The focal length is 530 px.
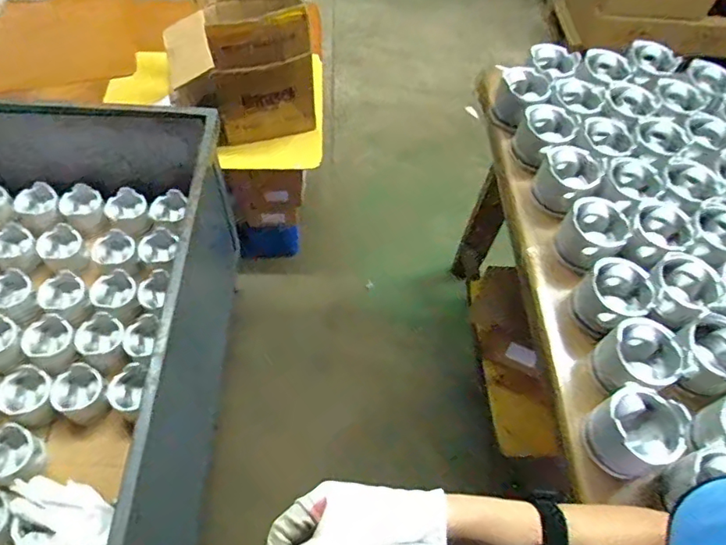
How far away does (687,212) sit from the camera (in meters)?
0.853

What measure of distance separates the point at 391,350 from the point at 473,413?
1.079 ft

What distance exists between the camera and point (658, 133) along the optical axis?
95.9cm

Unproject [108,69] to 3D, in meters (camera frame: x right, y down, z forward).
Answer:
(-0.927, -0.739, 1.927)

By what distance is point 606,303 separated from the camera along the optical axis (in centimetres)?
72.7

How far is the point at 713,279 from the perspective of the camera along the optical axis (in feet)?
2.523

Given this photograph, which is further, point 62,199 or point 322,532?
point 62,199

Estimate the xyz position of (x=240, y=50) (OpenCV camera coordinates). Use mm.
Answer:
(-295, -534, 1269)

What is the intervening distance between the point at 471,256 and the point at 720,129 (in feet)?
2.413

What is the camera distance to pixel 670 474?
0.617 meters

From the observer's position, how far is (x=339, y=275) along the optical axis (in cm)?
173.6

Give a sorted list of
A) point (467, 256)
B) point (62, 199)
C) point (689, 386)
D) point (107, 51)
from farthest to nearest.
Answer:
point (107, 51)
point (467, 256)
point (62, 199)
point (689, 386)

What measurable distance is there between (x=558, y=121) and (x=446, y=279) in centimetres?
84.0

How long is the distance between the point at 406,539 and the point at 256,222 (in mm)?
1301

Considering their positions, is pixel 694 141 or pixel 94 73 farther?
pixel 94 73

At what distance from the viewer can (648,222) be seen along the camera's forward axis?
0.832 meters

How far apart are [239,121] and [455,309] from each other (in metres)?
0.853

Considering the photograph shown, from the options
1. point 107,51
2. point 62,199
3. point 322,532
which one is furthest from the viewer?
point 107,51

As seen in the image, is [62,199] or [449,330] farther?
[449,330]

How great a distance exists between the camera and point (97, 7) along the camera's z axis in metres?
1.826

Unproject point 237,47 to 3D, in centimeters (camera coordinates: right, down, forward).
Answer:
(-30.0, -53.9, 126.3)

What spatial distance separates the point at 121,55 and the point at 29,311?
47.19 inches

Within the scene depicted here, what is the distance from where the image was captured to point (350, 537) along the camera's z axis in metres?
0.392
